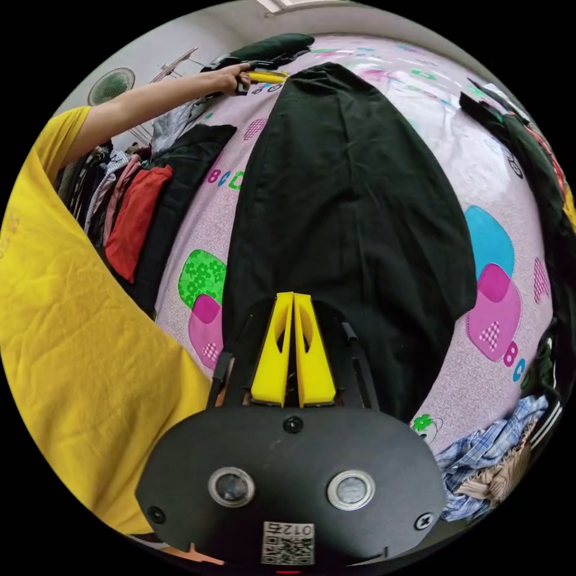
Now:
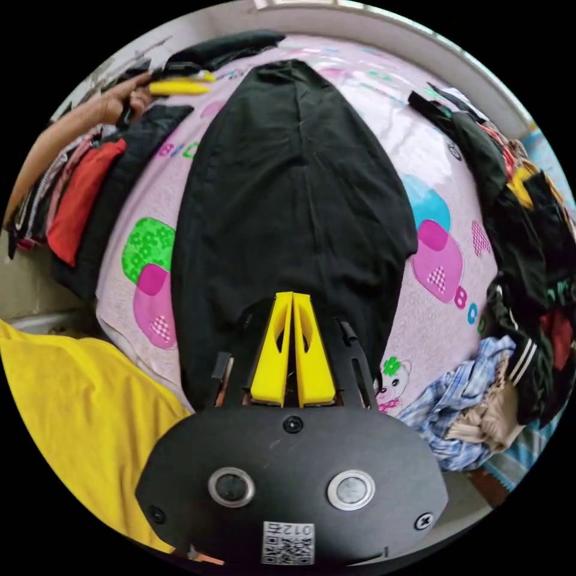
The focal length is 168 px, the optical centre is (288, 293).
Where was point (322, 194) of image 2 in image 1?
[374, 238]
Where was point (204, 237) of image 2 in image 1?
[253, 278]
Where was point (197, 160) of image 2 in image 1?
[243, 192]
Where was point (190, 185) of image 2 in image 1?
[238, 221]
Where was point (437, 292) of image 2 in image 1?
[488, 350]
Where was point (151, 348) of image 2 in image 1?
[202, 367]
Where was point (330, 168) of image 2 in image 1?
[384, 203]
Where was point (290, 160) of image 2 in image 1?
[339, 195]
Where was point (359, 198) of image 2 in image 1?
[416, 243]
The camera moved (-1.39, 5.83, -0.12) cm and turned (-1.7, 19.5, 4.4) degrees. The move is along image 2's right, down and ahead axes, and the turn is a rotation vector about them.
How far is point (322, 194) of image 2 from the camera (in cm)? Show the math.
Match in image 1: (374, 238)
Lens distortion: too large to triangulate
Depth by eye ≈ 20.8 cm
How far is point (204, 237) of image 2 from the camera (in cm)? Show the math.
Match in image 1: (253, 278)
Lens distortion: too large to triangulate
Depth by eye ≈ 21.7 cm
